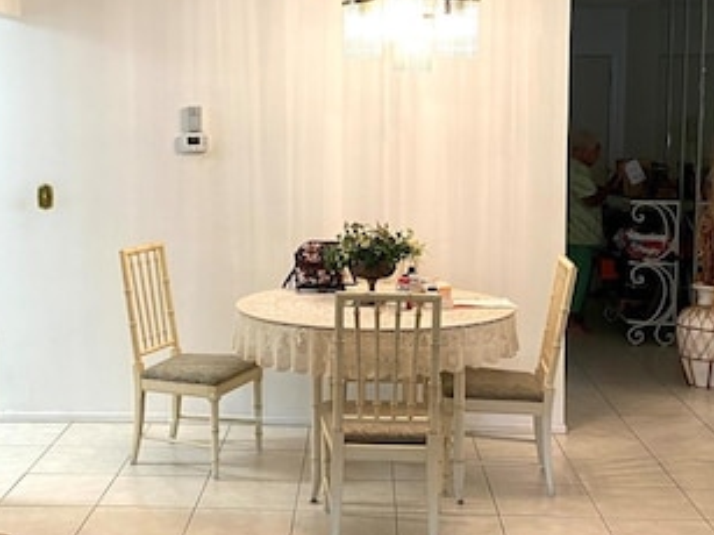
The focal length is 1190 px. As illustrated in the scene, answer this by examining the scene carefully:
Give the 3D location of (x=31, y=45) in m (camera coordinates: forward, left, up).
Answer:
(5.80, 1.61, 1.10)

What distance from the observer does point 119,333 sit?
600 cm

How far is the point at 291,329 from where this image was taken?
15.2ft

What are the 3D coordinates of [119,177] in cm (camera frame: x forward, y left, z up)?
(588, 118, 45)

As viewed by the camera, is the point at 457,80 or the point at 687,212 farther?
the point at 687,212

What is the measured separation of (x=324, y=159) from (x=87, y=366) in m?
1.61

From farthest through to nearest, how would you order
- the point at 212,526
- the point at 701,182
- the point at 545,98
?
the point at 701,182
the point at 545,98
the point at 212,526

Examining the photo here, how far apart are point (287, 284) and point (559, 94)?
5.28 ft

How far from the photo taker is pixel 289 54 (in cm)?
579

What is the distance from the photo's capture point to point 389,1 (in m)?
4.50

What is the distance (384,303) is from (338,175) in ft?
5.25

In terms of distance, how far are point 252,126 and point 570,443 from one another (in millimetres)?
2180

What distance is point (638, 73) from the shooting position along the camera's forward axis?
374 inches

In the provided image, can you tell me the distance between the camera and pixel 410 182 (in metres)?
5.83

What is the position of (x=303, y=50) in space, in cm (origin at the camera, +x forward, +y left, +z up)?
(578, 26, 106)

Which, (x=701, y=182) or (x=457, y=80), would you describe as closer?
(x=457, y=80)

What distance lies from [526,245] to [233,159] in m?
1.50

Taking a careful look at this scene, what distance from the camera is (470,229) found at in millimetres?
5840

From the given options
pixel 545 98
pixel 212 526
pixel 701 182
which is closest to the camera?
pixel 212 526

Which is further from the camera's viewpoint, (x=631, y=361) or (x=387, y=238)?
(x=631, y=361)

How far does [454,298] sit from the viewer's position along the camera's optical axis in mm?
5248

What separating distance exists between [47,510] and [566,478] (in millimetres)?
2209

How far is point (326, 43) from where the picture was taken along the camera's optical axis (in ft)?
18.9
